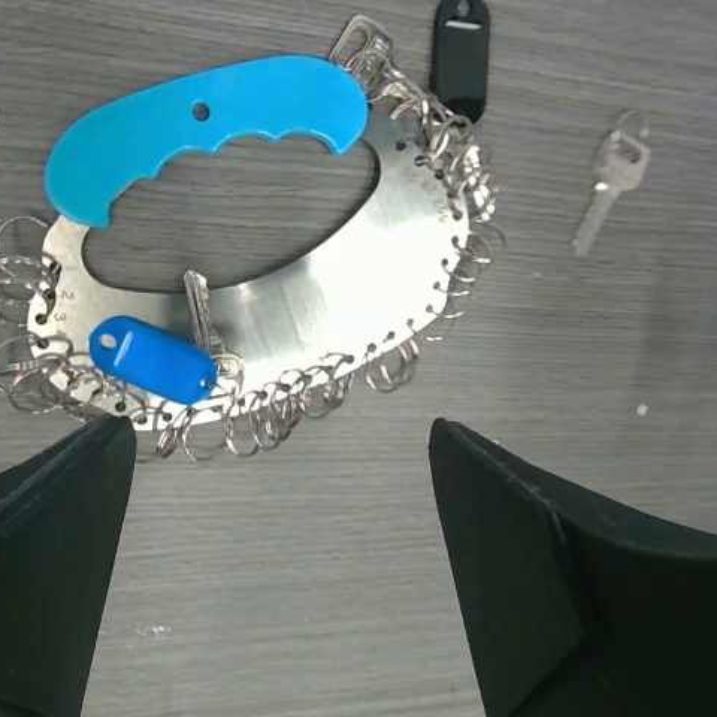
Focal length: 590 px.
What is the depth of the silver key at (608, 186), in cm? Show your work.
True span ≈ 5.3 cm
Edge pixels: (576, 253), (633, 138)
Span in the image = √((633 − 576)² + (253 − 138)²) = 128 px
Depth = focal length × true span ÷ span in the image = 590 × 5.3 ÷ 128 = 24.4 cm
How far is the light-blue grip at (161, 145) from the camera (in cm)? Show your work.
True span ≈ 11.5 cm
Edge pixels: (45, 182), (359, 85)
Span in the image = √((359 − 45)² + (182 − 85)²) = 329 px
Depth = focal length × true span ÷ span in the image = 590 × 11.5 ÷ 329 = 20.6 cm
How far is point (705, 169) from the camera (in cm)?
26.0
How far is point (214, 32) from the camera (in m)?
0.201
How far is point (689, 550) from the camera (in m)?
0.060
